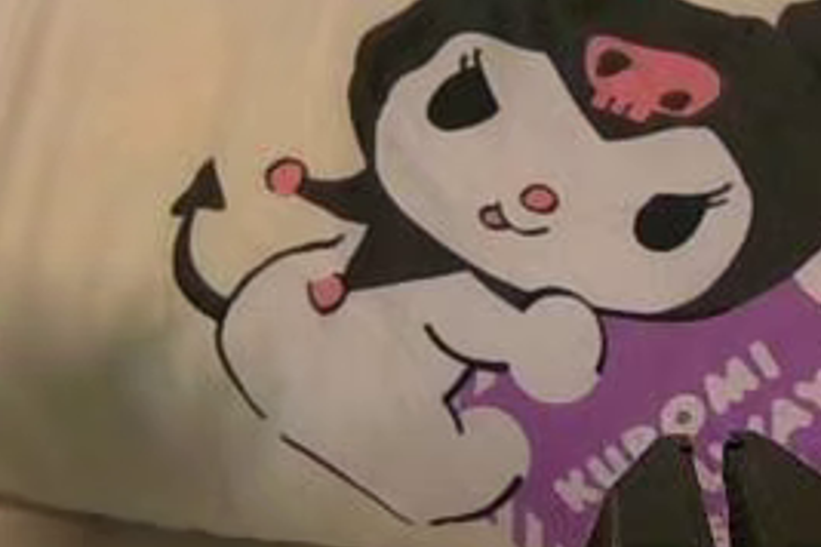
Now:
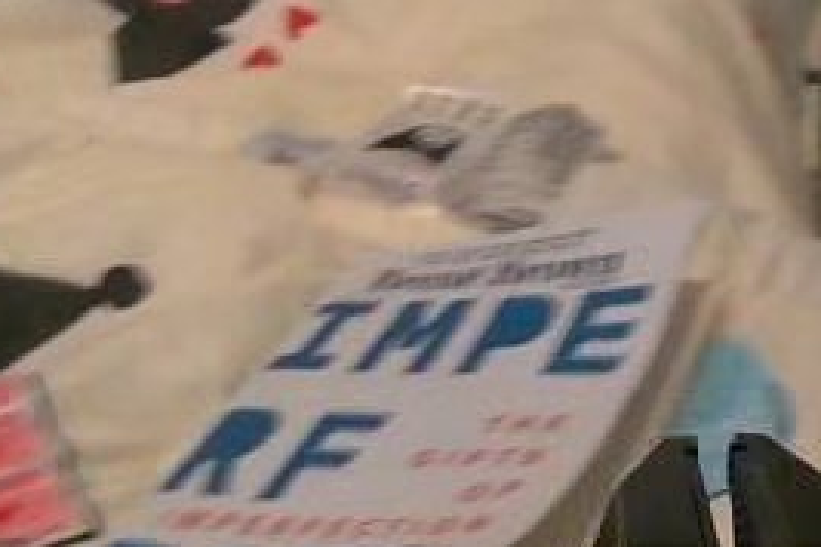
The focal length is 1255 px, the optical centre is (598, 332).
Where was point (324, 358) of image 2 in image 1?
out of view
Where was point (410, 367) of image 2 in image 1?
out of view
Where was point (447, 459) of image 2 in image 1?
out of view
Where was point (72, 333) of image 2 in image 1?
out of view
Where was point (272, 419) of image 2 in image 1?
out of view
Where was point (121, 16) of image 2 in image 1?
out of view
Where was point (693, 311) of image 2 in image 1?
out of view
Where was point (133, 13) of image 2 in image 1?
out of view
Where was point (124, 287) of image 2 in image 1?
out of view
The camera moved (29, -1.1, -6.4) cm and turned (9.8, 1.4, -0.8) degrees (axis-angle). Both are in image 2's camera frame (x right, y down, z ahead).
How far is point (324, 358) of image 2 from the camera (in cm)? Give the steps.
In image 1: out of view, so can't triangulate
Depth by eye ≈ 41.5 cm
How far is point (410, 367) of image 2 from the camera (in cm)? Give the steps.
In image 1: out of view, so can't triangulate
Depth by eye ≈ 39.8 cm
